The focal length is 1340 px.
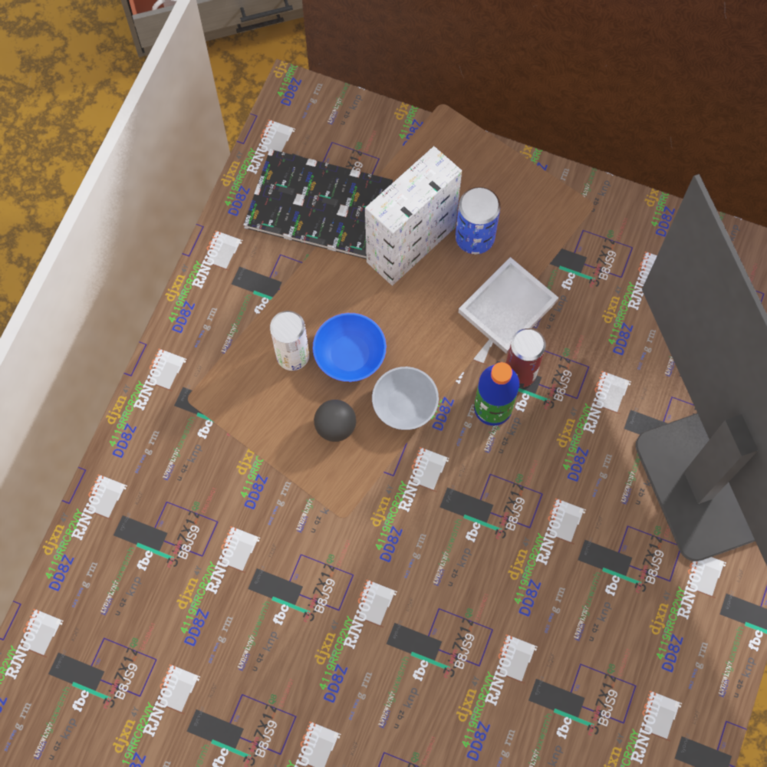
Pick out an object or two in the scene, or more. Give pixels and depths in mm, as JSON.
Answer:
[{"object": "tray", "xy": [508, 304], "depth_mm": 2202}, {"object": "box", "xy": [412, 215], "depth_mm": 2036}]

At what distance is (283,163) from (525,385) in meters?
0.563

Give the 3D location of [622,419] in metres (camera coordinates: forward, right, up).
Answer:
(2.140, 0.382, -0.057)

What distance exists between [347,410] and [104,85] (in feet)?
5.339

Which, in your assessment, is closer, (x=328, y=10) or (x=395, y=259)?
(x=395, y=259)

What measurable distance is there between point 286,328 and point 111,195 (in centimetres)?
43.7

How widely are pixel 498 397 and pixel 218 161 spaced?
1.015 meters

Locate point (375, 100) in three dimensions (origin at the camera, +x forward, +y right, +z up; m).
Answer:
(2.332, -0.014, 0.494)

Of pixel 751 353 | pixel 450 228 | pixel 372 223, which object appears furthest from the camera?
pixel 450 228

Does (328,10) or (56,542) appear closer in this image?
(56,542)

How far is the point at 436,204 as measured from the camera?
82.02 inches

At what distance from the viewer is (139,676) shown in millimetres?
2008

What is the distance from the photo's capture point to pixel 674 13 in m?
2.059

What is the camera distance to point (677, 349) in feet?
6.639

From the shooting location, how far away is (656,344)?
85.90 inches

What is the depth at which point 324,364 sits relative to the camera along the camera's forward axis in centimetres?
215.1

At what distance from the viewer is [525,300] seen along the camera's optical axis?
2204 mm

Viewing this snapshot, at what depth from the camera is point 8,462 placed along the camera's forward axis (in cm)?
223.4
